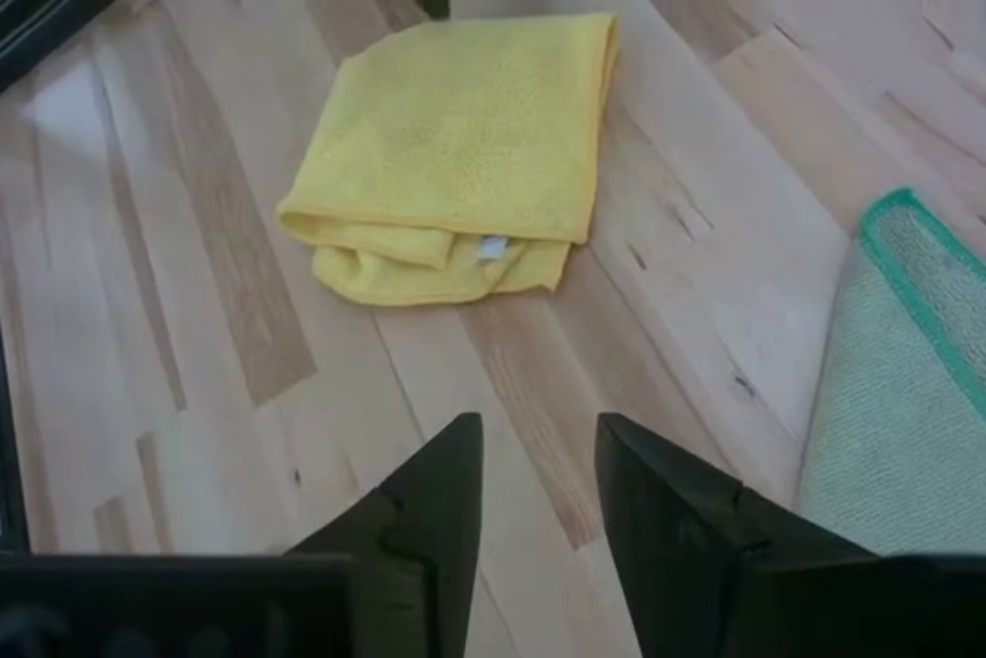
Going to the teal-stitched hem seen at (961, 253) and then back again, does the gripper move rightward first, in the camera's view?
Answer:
Yes
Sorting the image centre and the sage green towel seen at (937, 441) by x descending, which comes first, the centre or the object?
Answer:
The object
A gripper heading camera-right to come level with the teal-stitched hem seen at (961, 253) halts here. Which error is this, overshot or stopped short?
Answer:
Stopped short
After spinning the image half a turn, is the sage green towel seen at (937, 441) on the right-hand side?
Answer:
No
